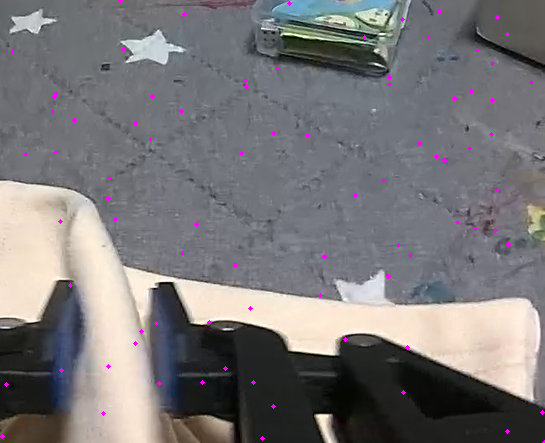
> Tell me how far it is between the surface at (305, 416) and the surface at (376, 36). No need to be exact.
about 8 in
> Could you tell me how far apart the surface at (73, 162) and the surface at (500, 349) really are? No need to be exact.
about 6 in
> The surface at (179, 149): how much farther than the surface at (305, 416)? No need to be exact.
about 6 in
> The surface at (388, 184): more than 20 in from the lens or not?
nope
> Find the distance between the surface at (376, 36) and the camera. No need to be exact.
about 10 in
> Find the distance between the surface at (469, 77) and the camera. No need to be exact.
about 10 in
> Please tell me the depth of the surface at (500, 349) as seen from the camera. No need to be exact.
about 6 in
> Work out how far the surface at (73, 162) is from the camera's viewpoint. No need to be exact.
about 9 in
